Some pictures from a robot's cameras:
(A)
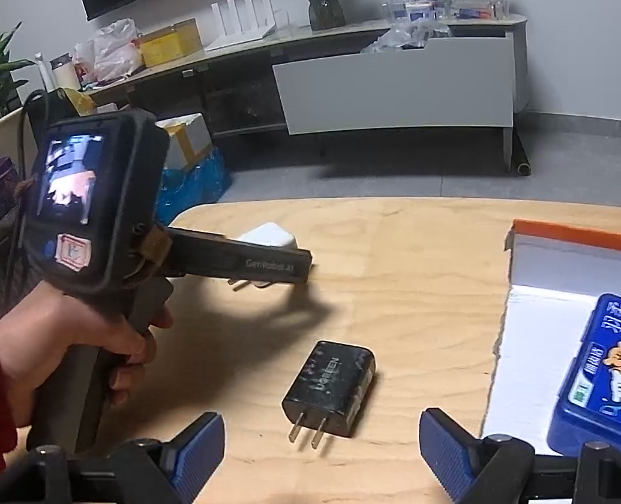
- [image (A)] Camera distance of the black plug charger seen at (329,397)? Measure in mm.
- 205 mm
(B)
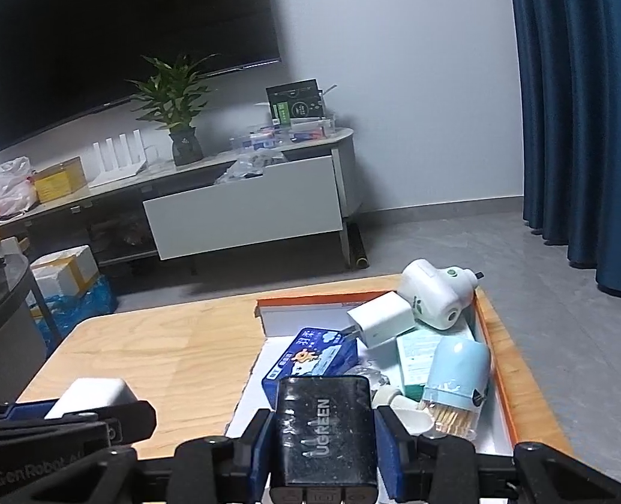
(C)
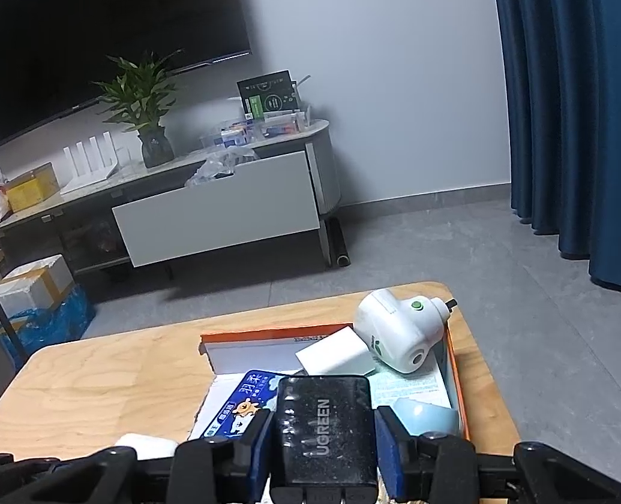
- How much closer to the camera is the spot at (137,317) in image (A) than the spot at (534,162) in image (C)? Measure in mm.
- 1120 mm
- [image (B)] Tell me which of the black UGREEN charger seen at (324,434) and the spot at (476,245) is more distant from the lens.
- the spot at (476,245)
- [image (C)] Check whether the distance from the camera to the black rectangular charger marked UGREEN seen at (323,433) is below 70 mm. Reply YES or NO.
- NO
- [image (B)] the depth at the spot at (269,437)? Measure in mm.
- 115 mm
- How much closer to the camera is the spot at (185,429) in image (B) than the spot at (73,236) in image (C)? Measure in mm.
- 1069 mm
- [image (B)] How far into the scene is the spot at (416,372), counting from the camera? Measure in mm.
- 336 mm
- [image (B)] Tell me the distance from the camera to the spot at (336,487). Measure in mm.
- 107 mm
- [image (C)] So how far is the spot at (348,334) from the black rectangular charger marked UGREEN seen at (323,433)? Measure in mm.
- 223 mm
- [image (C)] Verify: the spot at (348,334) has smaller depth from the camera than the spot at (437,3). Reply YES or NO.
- YES
